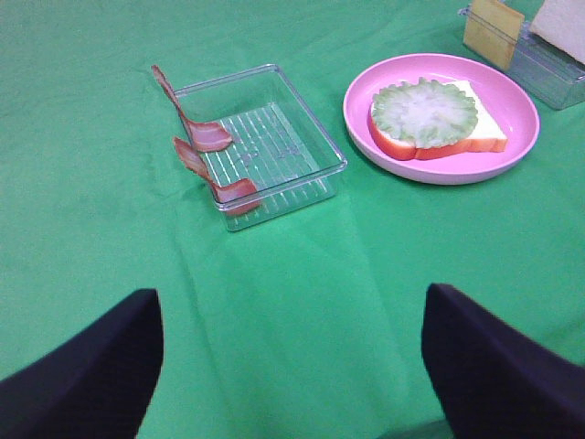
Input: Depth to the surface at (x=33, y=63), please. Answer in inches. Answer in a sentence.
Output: From where the picture was taken, the surface at (x=33, y=63) is about 25.7 in away.
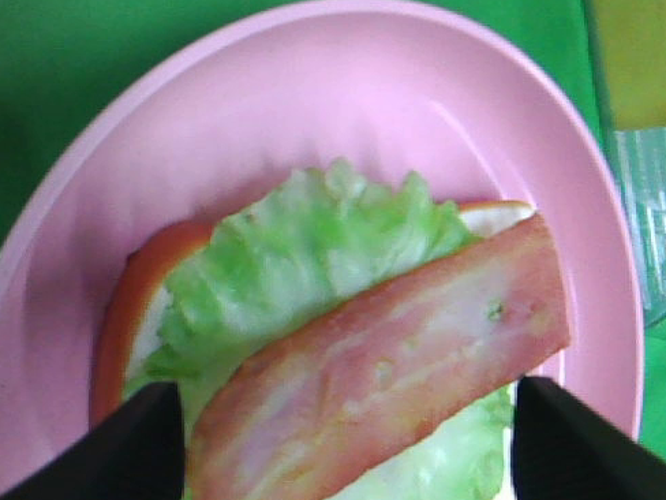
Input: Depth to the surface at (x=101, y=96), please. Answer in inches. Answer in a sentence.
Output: From where the picture was taken, the surface at (x=101, y=96) is about 6.2 in away.
